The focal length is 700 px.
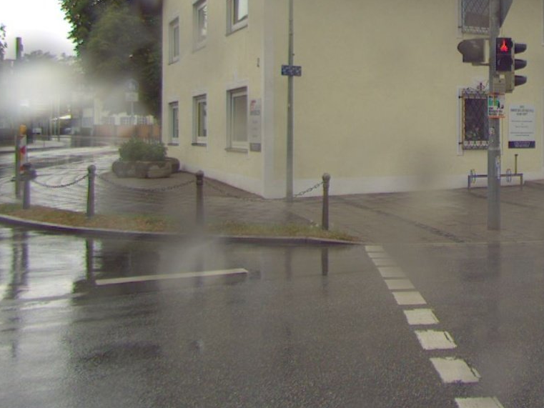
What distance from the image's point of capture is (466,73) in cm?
1638

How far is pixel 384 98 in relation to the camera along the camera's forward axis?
15.8 metres

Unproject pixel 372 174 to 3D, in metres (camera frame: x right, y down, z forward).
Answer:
(2.25, -0.62, 15.87)

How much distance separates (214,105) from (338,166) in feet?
15.3

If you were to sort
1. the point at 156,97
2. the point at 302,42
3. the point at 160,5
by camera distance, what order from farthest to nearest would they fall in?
the point at 156,97
the point at 160,5
the point at 302,42

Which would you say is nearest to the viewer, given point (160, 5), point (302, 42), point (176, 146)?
point (302, 42)

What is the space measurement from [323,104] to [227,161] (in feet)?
10.9

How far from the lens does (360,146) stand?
15.7 m

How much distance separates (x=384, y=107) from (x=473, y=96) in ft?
7.77

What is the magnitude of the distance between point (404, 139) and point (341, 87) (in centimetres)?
193

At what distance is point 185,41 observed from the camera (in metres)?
22.3

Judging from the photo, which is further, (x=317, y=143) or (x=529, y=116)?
(x=529, y=116)

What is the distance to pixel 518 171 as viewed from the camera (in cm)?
1704

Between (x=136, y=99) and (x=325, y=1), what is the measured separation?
60.3 ft

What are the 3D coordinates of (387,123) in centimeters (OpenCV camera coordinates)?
(260, -174, 1590)

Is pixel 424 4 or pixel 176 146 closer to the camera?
pixel 424 4

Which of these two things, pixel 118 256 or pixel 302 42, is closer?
pixel 302 42

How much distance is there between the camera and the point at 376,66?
51.5ft

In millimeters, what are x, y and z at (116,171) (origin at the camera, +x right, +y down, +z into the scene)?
(-4275, -940, 21371)

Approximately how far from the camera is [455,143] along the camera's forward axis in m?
16.5

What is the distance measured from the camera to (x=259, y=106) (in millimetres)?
15033

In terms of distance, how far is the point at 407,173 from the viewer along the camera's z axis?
16128 millimetres

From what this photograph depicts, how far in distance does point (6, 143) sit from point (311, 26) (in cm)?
1164
